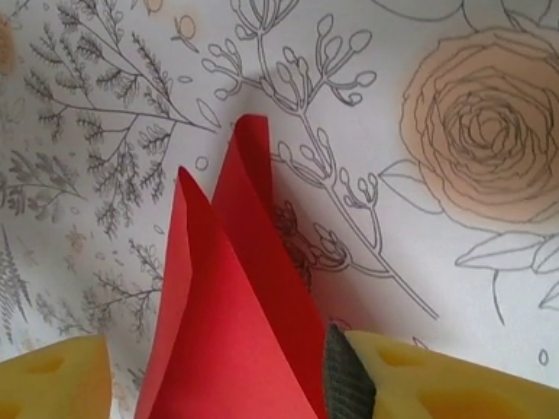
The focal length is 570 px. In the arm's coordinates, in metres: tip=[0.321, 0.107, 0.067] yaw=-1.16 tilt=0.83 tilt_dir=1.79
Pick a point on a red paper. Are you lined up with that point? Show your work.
Red paper: at (230, 397)
Going straight down, the gripper lands at: (400, 244)
Offset right in the image ≈ -0.035 m
Offset up in the image ≈ -0.053 m
Image right, in the arm's axes = (cos(yaw), sin(yaw)) = (cos(-1.16), sin(-1.16)) = (0.399, -0.917)
Image up, in the arm's axes = (-sin(yaw), cos(yaw)) = (0.917, 0.399)
Move = offset right × image right + offset up × image up = -0.035 × (0.399, -0.917) + (-0.053) × (0.917, 0.399) = (-0.063, 0.011) m
New position = tip + move = (0.321, 0.107) + (-0.063, 0.011) = (0.258, 0.118) m
Length of the move = √((-0.063)² + 0.011²) = 0.064 m
Lined up (within 0.02 m)? 0.064 ≥ 0.02, so no
